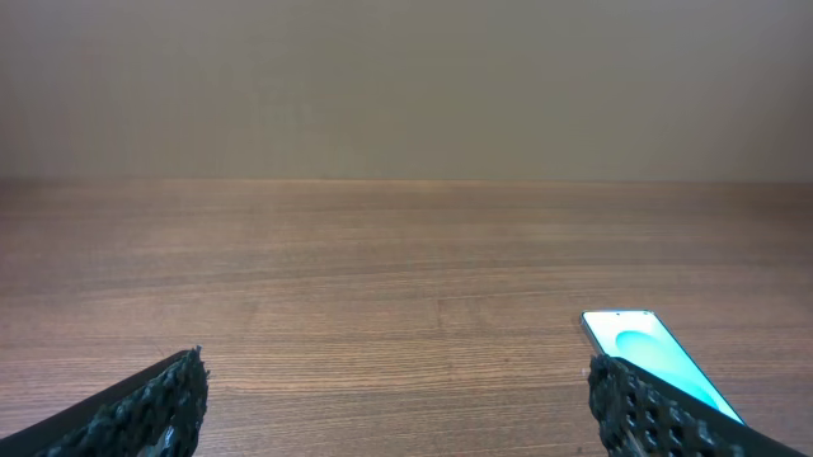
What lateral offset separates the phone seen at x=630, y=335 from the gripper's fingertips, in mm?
191 mm right
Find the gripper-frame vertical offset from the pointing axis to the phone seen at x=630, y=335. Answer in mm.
162 mm down
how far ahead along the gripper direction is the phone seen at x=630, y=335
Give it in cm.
20.3 cm
